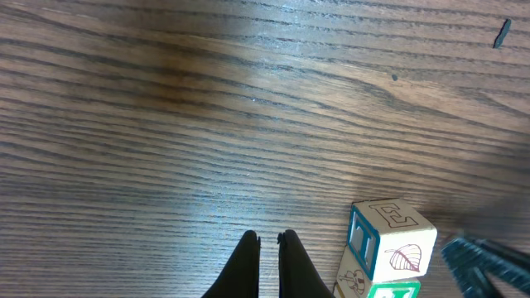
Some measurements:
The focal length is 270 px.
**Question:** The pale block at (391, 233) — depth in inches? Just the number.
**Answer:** 5.0

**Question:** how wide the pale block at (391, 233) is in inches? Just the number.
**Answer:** 1.8

